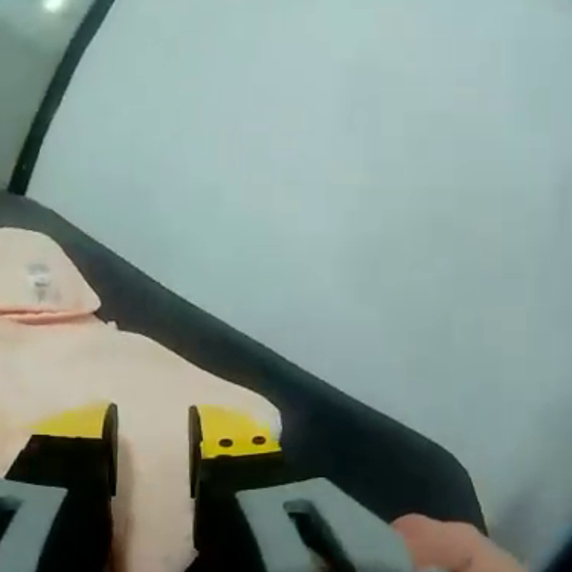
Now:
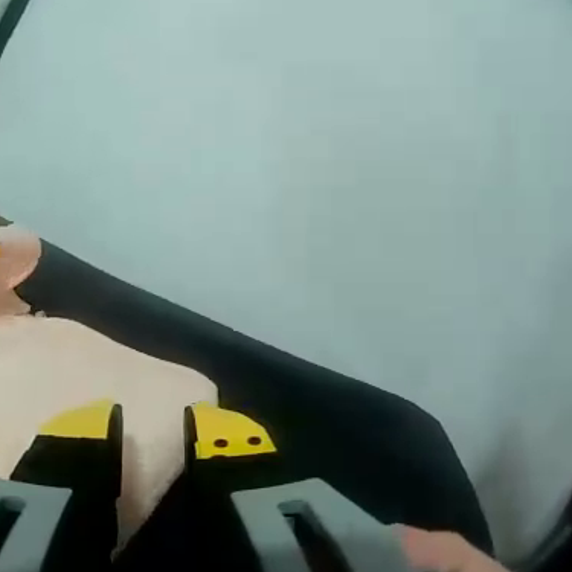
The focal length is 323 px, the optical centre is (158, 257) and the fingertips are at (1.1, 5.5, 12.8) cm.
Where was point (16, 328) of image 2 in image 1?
[90, 336]
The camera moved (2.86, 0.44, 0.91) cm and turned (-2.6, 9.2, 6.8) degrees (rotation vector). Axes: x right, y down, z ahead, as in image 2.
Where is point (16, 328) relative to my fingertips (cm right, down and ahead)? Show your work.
Same point in image 1: (90, 336)
Lens distortion: too large to triangulate
Estimated depth ≈ 19.2 cm
Right of the camera ≈ -9.3 cm
Down from the camera ≈ 4.7 cm
Offset = (right, down, depth) − fingertips = (-9.3, 4.7, 19.2) − (1.1, 5.5, 12.8) = (-10.4, -0.8, 6.4) cm
Would the fingertips close on that exact spot? no
